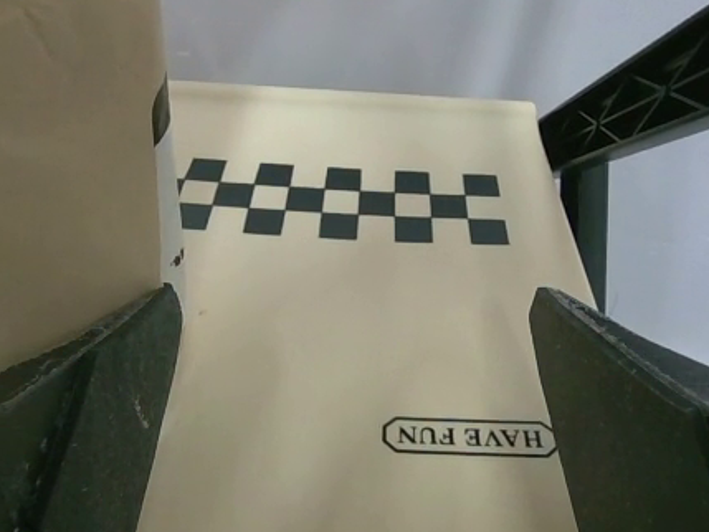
What's the distance from my viewpoint to the spot at pixel (x=349, y=408)?
1. 25.3 centimetres
2. 16.3 centimetres

2

Tell me which of the spot at pixel (x=75, y=131) and the spot at pixel (x=230, y=384) is more distant from the lens.
1. the spot at pixel (x=230, y=384)
2. the spot at pixel (x=75, y=131)

1

Check whether the distance from the camera to the spot at pixel (x=276, y=369) is below 10 centimetres.
1. Yes
2. No

2

Find the depth of the spot at pixel (x=25, y=233).
1. 6.5 centimetres
2. 42.1 centimetres
3. 22.6 centimetres
4. 12.1 centimetres

4

